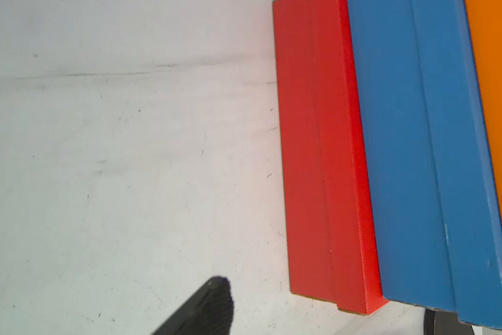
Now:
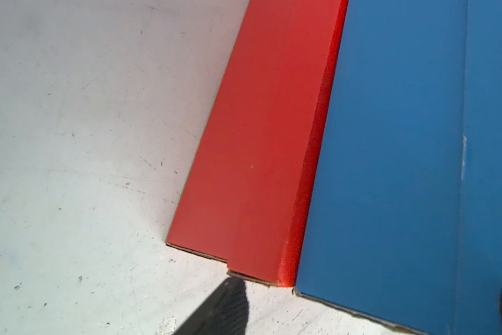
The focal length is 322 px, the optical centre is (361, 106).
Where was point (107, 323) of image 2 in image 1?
out of view
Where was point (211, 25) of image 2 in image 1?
[155, 169]
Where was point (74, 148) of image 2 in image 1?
[8, 318]
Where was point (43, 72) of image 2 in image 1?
out of view
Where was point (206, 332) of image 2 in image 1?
on the gripper
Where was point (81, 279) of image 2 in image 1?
out of view
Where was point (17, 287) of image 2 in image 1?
out of view
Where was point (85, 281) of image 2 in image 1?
out of view
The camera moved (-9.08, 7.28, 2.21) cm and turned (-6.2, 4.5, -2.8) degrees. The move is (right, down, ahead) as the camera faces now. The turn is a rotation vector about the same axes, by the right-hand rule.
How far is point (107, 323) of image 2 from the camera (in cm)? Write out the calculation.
Same point in image 1: out of view, so can't triangulate
Depth by eye ~ 18.7 cm
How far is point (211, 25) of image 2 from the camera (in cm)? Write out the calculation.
Same point in image 1: (155, 169)
Lens distortion: small, but non-square pixels can throw off triangulation
Depth by eye ~ 25.4 cm
